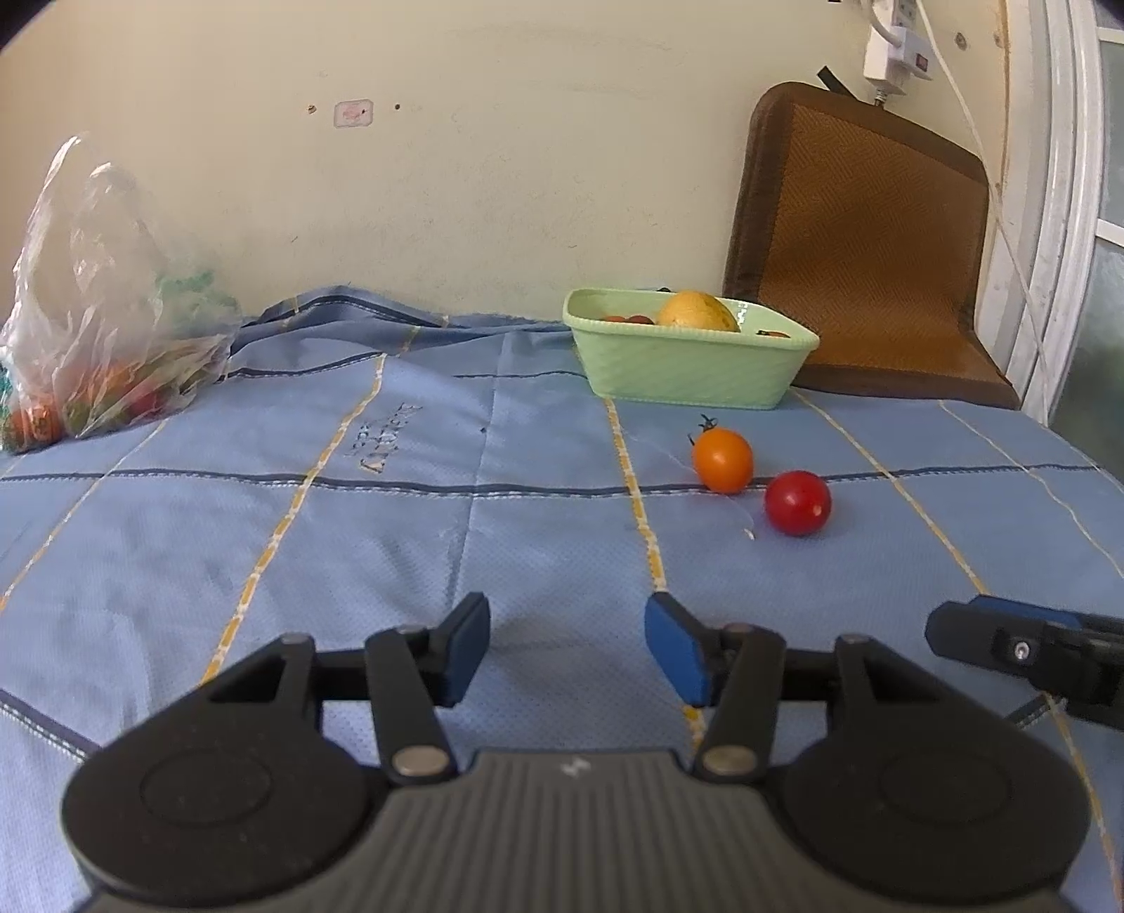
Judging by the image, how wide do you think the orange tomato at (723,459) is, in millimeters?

It's about 33 mm across.

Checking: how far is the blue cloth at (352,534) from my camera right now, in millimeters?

I'd estimate 198 mm.

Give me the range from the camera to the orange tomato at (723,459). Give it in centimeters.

The orange tomato at (723,459) sits about 23 cm away.

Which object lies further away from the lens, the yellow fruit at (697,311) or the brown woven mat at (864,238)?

The brown woven mat is the farther one.

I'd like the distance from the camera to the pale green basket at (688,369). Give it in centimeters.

Close to 31 cm.

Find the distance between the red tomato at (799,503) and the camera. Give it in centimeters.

About 20 cm.

